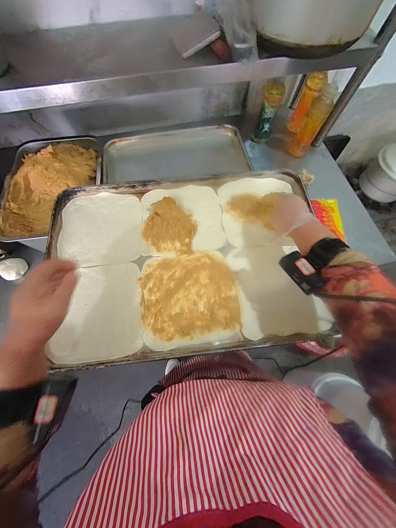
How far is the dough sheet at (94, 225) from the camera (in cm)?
45.4
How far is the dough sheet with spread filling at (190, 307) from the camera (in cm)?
39.6
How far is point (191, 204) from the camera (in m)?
0.44
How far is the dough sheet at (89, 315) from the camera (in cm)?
38.8
